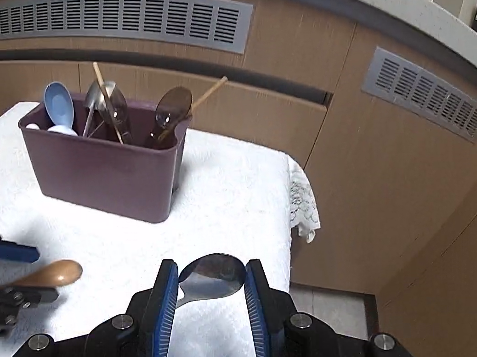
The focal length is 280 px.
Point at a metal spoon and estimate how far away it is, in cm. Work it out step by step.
Pixel: (213, 276)
Endpoints: (204, 255), (214, 299)
Size in the image = sqrt((214 - 204)**2 + (299 - 255)**2) = 45 px
True size ~ 2.3 cm
Depth = focal length * true size / size in the image = 280 * 2.3 / 45 = 14.3 cm
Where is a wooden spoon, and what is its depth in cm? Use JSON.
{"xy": [60, 271], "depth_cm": 24.2}
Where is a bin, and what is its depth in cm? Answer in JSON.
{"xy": [107, 170], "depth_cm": 27.3}
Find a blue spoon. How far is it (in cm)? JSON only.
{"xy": [58, 103], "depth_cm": 29.9}
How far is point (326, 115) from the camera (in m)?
0.42
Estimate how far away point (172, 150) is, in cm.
25.3
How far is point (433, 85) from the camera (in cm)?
33.0
